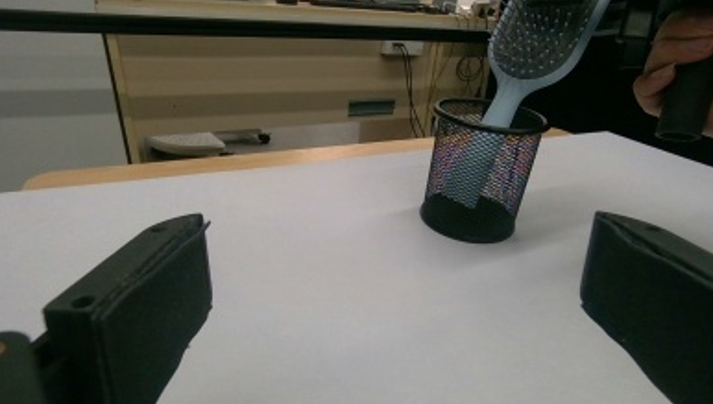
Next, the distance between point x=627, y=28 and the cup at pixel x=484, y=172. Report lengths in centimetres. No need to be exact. roughly 14 cm
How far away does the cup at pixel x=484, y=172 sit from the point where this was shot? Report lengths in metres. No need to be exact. roughly 0.30 m
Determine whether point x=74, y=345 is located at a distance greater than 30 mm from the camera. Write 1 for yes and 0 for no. 1
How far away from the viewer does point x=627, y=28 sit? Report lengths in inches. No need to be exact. roughly 11 in
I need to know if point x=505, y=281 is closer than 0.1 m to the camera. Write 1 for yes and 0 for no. 0
